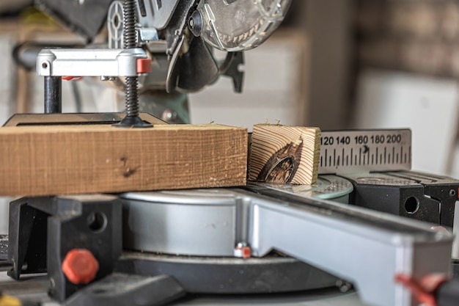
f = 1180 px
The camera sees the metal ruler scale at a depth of 1.4 metres.
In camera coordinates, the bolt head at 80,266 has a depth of 1.1 metres.
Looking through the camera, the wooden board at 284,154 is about 1.3 metres away.
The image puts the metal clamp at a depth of 1.3 metres.
